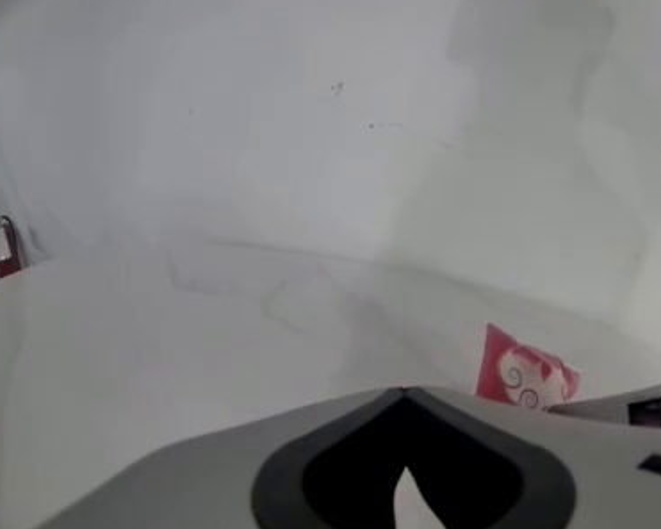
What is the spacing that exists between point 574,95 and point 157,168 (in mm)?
610

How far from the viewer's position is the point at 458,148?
285 millimetres

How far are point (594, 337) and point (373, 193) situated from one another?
391 millimetres

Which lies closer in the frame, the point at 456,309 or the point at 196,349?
the point at 196,349

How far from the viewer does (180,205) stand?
421mm

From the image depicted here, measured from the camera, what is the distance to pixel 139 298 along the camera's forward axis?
0.753 feet

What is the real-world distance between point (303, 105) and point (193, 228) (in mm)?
265

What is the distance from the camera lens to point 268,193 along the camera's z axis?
0.374 metres

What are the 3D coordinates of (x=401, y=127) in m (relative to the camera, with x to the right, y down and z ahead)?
(0.082, -0.167, 0.294)

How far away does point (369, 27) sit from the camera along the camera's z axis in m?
0.252

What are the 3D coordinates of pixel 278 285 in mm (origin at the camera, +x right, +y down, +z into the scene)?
(-55, 22, 286)

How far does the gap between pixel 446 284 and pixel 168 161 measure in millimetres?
466

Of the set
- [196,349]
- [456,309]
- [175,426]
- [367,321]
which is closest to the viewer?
[175,426]

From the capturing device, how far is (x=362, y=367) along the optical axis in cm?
20.6

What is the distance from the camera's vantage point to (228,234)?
41.8 cm

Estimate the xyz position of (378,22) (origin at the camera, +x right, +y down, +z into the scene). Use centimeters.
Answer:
(4.4, -28.5, 24.6)

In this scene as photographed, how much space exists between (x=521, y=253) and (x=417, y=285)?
0.519 ft

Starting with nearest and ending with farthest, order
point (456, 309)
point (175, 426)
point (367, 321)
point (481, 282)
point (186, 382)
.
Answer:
point (175, 426), point (186, 382), point (367, 321), point (456, 309), point (481, 282)

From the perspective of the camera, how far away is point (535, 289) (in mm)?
328

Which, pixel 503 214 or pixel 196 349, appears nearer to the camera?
pixel 196 349

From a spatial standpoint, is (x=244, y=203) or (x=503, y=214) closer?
(x=503, y=214)

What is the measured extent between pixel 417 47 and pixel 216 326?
0.360 meters

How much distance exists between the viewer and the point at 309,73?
29.5 cm
